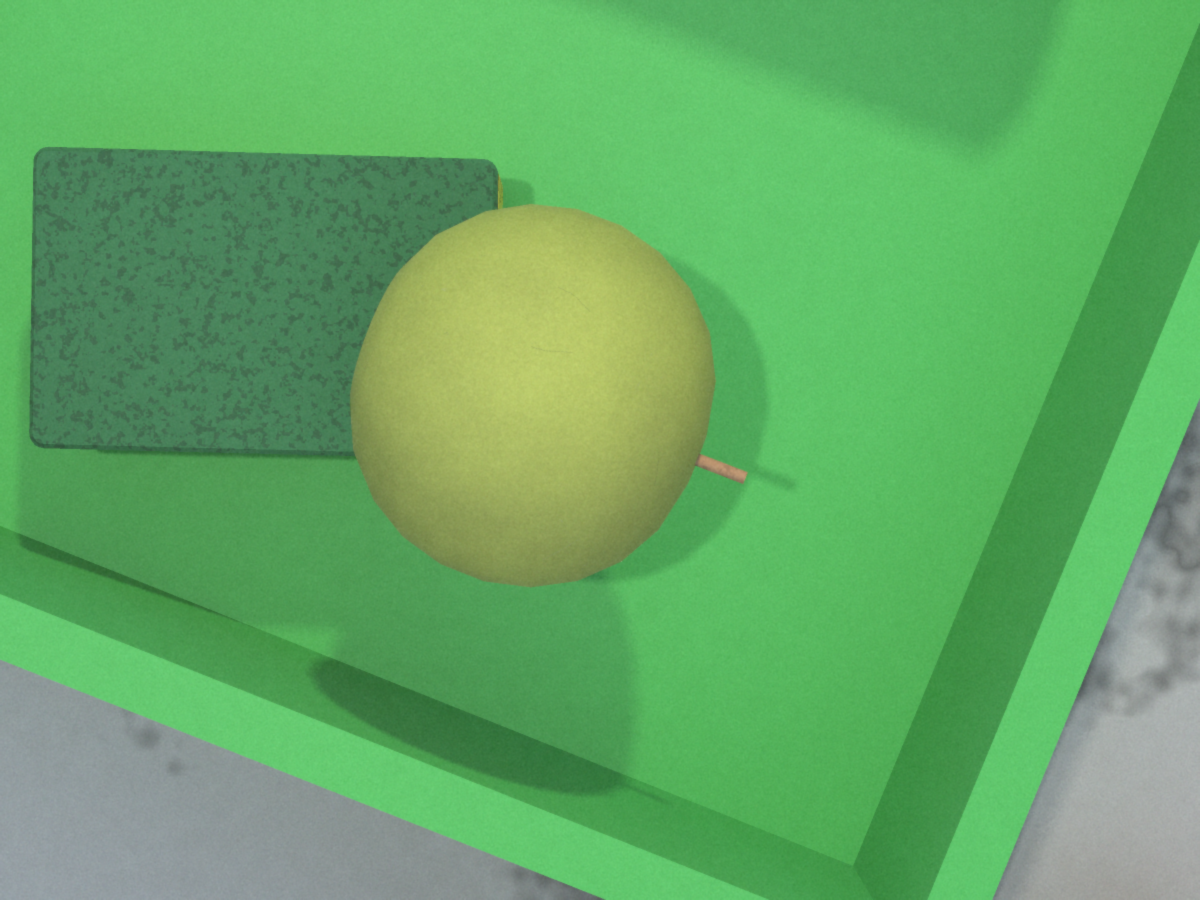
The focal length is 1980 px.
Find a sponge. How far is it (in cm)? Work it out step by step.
Position in the image: (220, 290)
Edges: (261, 453), (268, 153)
Size in the image = √((268 - 261)² + (453 - 153)²) = 300 px
True size ≈ 6.5 cm
Depth = focal length × true size / size in the image = 1980 × 6.5 / 300 = 42.9 cm
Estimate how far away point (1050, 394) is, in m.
0.465
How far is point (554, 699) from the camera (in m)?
0.469
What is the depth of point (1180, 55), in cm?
46.6
